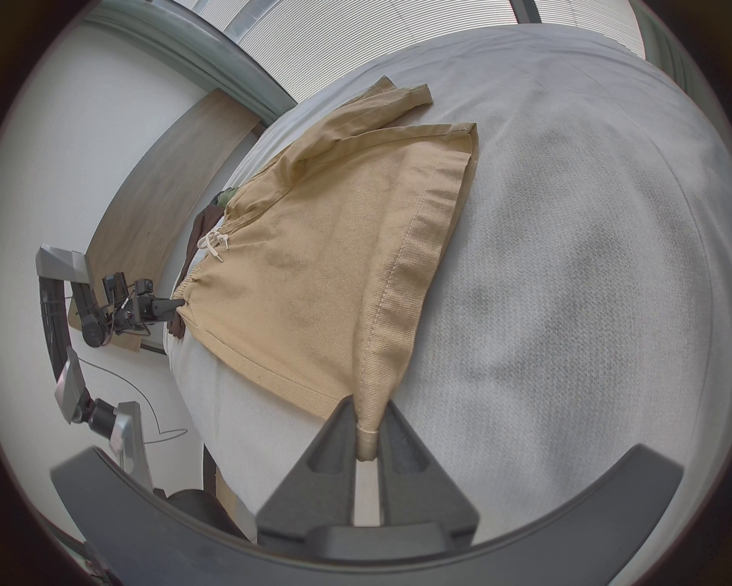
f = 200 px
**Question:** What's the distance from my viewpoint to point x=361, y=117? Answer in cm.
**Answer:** 18.0 cm

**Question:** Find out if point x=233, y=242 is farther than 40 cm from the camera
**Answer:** no

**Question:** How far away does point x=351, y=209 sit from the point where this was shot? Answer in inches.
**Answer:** 6.4 in

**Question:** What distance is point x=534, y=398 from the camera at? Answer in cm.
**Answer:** 6.7 cm

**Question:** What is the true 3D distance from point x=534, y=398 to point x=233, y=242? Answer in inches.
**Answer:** 14.9 in

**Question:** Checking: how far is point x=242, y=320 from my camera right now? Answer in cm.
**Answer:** 19.2 cm

